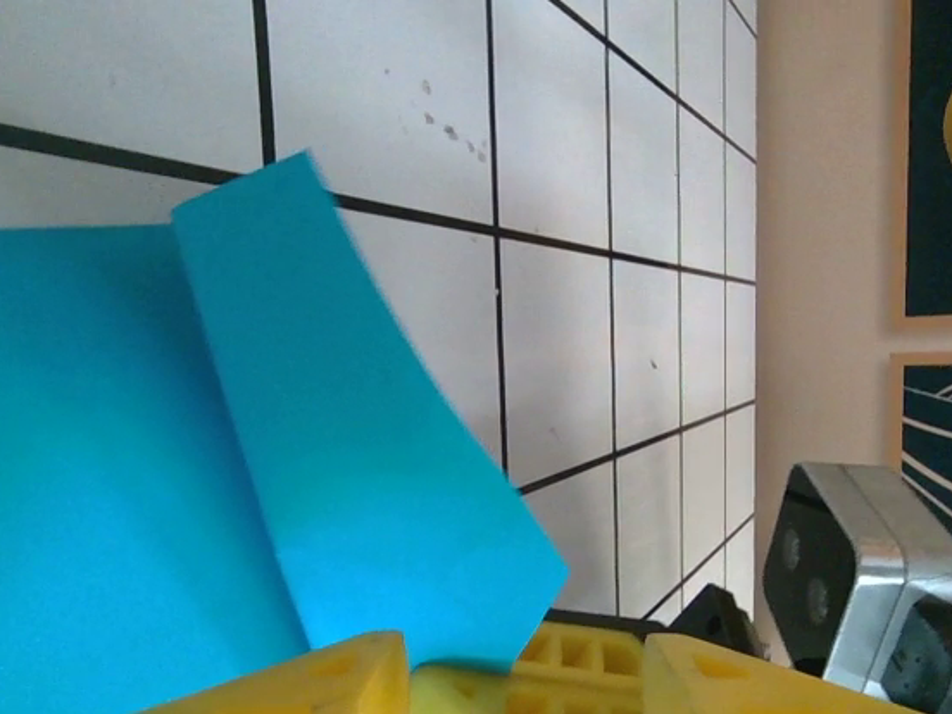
With the gripper opened to 1.8 centimetres, will the teal paper located at (399, 526) fit between the fingers?
1. No 2. Yes
Answer: 1. No
What distance separates the teal paper located at (399, 526) from the camera?
1. 51.8 centimetres 2. 27.1 centimetres 3. 14.2 centimetres
Answer: 3. 14.2 centimetres
Report the longest visible dimension of the teal paper located at (399, 526).
1. 11.7 centimetres 2. 22.8 centimetres 3. 44.4 centimetres
Answer: 1. 11.7 centimetres
